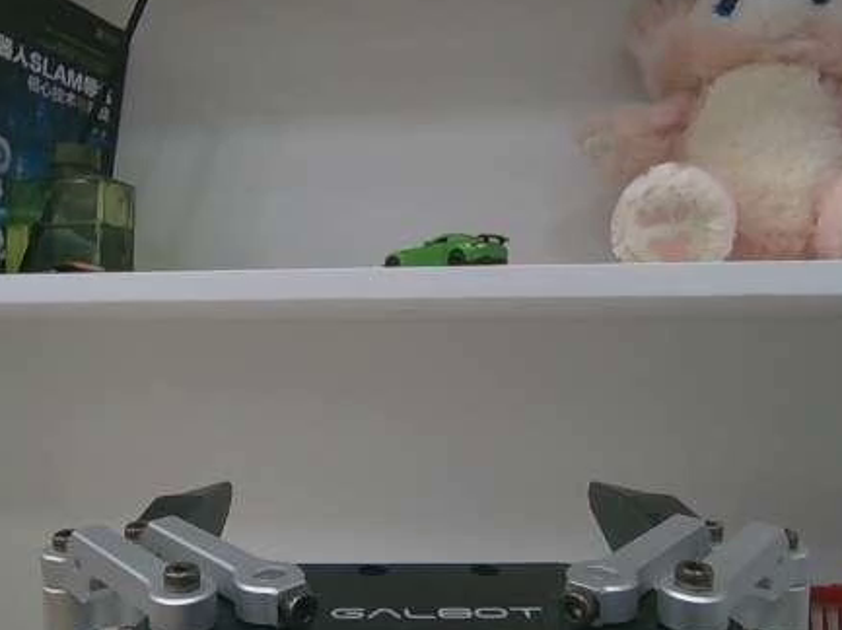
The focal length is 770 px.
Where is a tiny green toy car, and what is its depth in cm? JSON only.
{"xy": [454, 247], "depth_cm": 45.2}
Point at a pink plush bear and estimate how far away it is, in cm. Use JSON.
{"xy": [772, 146], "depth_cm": 48.6}
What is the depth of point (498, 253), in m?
0.45
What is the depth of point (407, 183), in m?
0.67
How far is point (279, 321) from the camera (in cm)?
68.6
